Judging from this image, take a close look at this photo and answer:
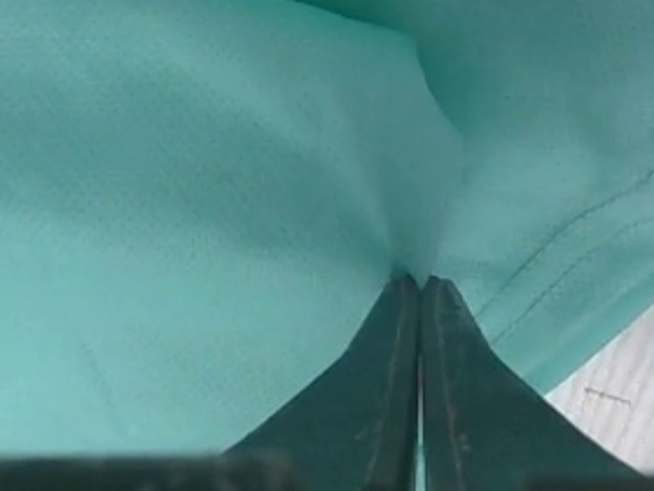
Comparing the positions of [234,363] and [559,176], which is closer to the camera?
[559,176]

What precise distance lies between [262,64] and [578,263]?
0.070 meters

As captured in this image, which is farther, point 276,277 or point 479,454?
point 276,277

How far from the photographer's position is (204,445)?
215 millimetres

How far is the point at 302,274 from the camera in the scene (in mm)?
175

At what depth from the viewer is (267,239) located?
0.565 feet

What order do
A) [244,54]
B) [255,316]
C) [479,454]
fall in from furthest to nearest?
[255,316] → [244,54] → [479,454]

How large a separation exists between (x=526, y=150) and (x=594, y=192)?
1.5 cm

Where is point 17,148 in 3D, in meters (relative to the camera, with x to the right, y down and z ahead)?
(-0.055, -0.018, 0.173)

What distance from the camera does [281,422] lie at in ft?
0.309

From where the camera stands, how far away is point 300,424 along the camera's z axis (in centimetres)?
9.3

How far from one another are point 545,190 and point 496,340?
36 mm

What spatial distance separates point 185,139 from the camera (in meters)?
0.167

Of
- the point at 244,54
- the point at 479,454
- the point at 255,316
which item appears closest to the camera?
the point at 479,454

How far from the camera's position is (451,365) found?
109 mm

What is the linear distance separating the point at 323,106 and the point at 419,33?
2.2 centimetres

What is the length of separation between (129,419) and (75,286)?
4.1 cm

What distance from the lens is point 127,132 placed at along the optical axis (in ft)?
0.554

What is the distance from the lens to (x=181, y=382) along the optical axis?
0.204 meters

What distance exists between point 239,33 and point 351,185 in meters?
0.033

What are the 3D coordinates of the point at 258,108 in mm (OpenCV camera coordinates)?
(-12, -24, 163)

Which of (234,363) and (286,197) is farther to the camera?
(234,363)

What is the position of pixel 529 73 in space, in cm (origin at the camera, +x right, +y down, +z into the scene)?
(3.5, -3.0, 15.8)
